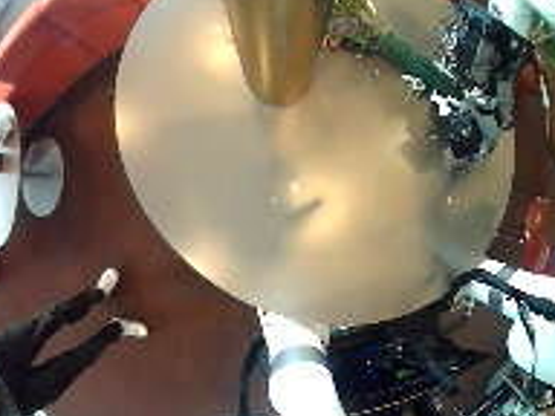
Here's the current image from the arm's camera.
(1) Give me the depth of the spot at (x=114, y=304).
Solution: About 1132 mm from the camera.
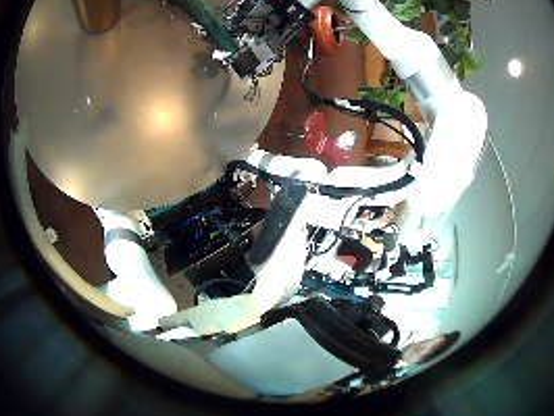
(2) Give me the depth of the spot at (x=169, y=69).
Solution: About 208 mm from the camera.
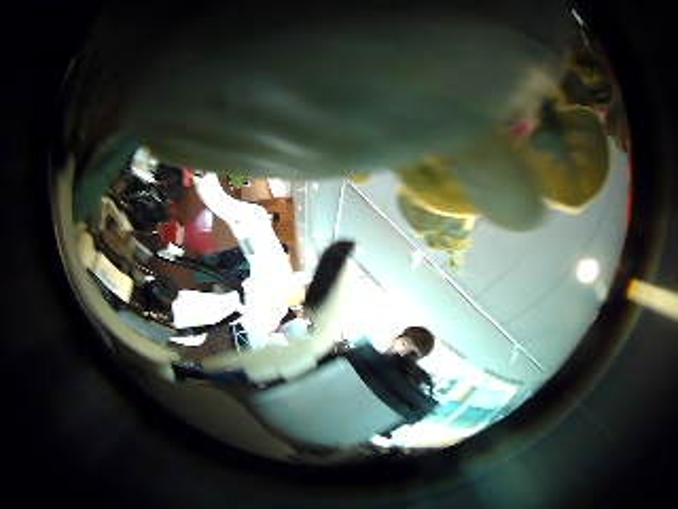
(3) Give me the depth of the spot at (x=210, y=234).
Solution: About 1142 mm from the camera.
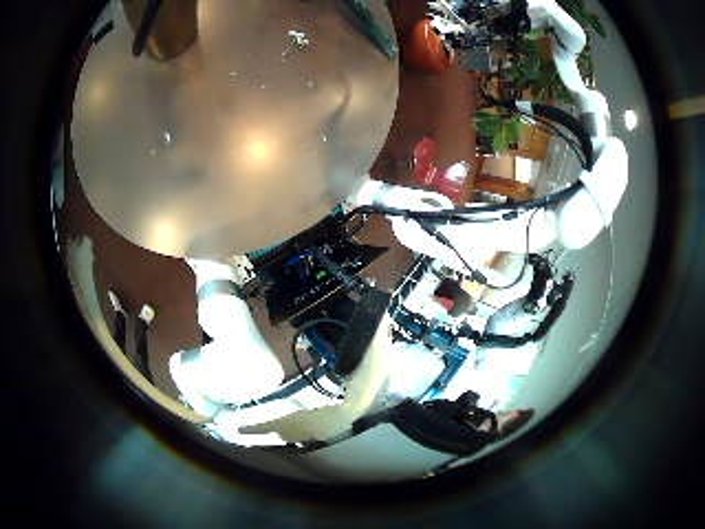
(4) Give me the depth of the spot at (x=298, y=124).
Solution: About 319 mm from the camera.
